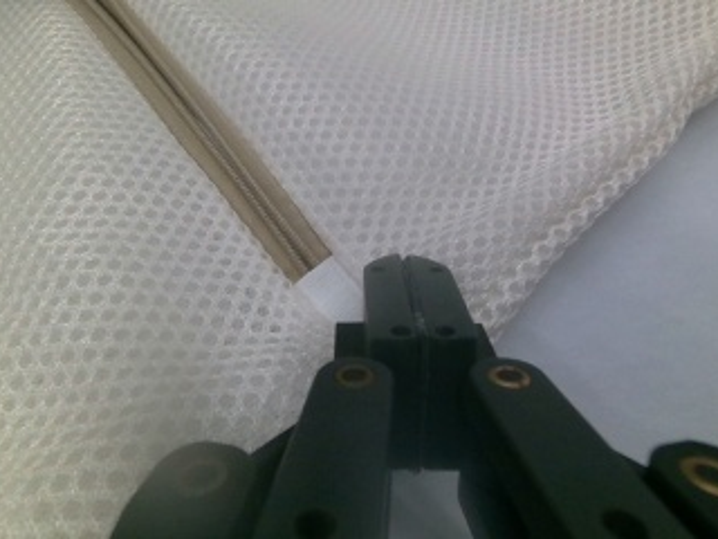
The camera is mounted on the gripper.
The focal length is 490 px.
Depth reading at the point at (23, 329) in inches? 3.6in
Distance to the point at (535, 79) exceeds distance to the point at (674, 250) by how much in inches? 1.0in
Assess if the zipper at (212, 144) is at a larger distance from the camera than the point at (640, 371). Yes
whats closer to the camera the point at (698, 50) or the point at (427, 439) The point at (427, 439)
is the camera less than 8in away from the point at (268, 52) Yes
